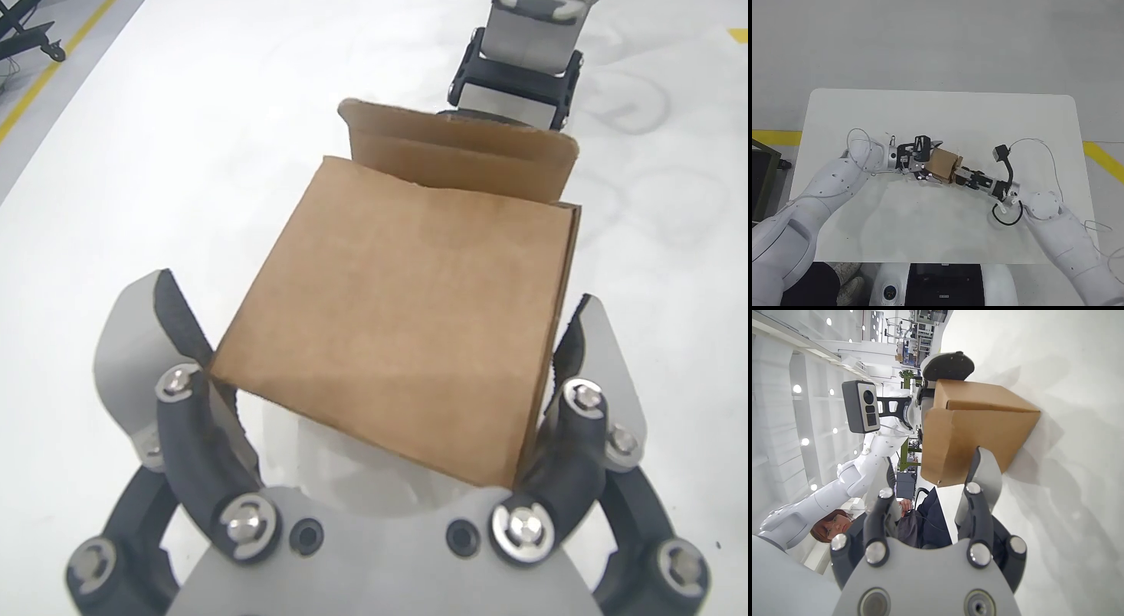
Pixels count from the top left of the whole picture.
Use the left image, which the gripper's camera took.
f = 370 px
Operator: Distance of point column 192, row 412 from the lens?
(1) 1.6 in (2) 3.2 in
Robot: (2) 3.2 in
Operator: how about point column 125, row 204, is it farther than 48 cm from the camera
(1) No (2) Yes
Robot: (1) No
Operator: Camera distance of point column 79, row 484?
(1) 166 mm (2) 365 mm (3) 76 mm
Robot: (1) 166 mm
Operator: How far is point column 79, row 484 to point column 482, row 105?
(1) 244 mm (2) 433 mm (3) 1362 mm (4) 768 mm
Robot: (1) 244 mm
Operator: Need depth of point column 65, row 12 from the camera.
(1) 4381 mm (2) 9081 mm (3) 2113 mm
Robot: (3) 2113 mm
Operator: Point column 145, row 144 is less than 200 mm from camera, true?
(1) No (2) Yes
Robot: (1) No
